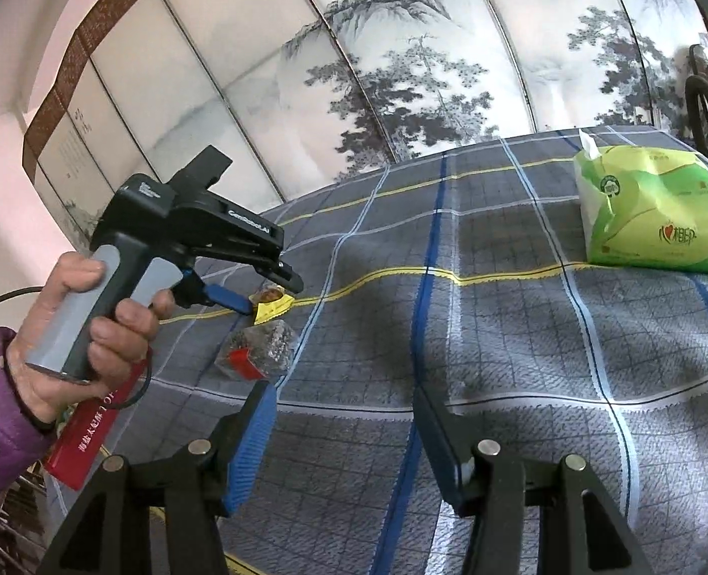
1. Please report the distance between the lens and the yellow packet near [274, 306].
[A] 135 millimetres [B] 190 millimetres [C] 266 millimetres [D] 373 millimetres
C
2. I want to know how far the surface at [130, 106] is from the camera.
[A] 921 millimetres [B] 534 millimetres
A
3. please estimate depth for the red label near [245, 365]
[A] 211 millimetres [B] 963 millimetres [C] 99 millimetres [D] 450 millimetres
A
4. Depth to the painted screen near [400, 83], please.
[A] 1495 millimetres [B] 772 millimetres
B
5. Range to the surface at [455, 471]?
[A] 21 millimetres [B] 36 millimetres [C] 12 millimetres [D] 64 millimetres
D
6. What depth would a depth sensor at the camera report for the surface at [451, 342]?
[A] 157 millimetres [B] 304 millimetres
A
7. Is the surface at [170, 236] in front of the surface at [344, 277], as seen from the camera?
[A] Yes [B] No
A
